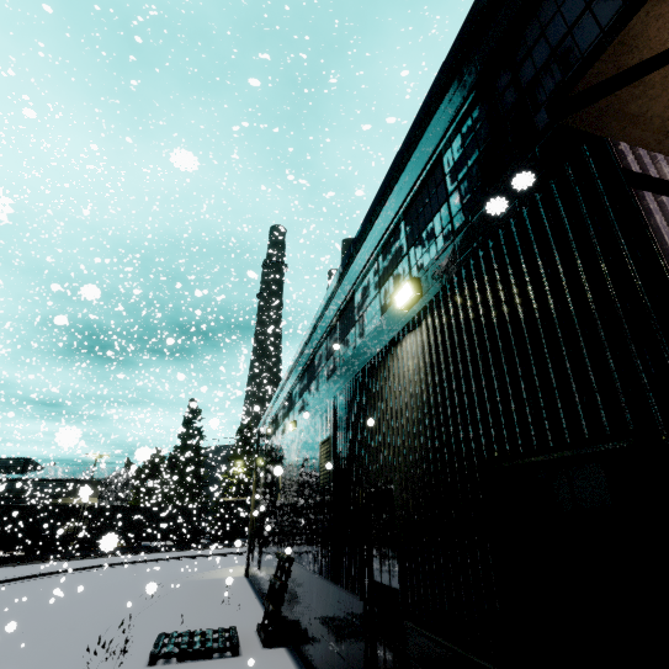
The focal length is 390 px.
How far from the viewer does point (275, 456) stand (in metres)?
17.2

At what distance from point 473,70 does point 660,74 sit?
8.79 ft

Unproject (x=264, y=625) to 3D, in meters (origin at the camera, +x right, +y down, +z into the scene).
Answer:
(-1.95, 8.22, 11.80)

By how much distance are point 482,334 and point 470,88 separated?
294 centimetres

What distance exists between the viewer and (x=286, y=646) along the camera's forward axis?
33.8ft

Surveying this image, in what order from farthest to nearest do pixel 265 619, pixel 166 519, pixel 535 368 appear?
pixel 166 519 → pixel 265 619 → pixel 535 368

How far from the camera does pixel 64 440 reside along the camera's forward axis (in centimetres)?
342

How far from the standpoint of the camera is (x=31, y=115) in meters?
5.20

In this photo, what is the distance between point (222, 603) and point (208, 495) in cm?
5073

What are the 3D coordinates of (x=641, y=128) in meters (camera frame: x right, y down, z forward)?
(2.05, -1.38, 2.46)

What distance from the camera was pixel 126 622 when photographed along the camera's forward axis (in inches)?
516

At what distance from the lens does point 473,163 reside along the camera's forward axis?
441 cm

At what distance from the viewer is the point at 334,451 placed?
8.36 m

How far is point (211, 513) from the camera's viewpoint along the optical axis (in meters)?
61.4

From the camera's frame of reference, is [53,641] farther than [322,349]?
Yes

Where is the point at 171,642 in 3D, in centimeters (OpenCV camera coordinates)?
(-387, 737, 1013)

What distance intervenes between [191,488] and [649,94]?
65.8m

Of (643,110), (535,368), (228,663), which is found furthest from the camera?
(228,663)

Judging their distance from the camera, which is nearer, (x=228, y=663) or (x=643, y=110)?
(x=643, y=110)

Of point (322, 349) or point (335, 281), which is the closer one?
point (335, 281)

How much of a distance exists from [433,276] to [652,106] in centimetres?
271

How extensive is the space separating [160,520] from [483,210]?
52.3 metres

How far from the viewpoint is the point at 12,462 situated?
52805 millimetres
